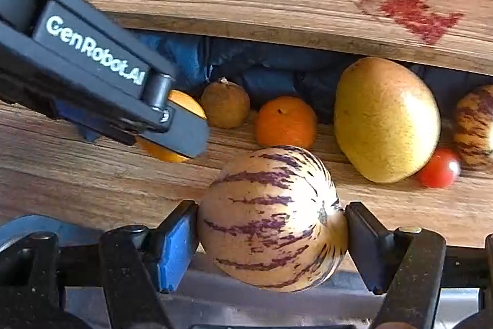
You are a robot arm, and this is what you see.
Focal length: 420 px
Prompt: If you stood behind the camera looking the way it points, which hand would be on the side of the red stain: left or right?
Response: right

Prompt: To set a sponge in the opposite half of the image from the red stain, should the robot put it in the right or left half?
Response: left

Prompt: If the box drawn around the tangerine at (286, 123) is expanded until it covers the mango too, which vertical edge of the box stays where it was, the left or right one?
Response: left

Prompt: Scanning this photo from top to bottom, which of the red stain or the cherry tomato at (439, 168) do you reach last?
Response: the cherry tomato

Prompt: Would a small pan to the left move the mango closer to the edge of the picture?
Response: yes

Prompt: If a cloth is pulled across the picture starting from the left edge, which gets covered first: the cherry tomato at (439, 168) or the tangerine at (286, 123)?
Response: the tangerine

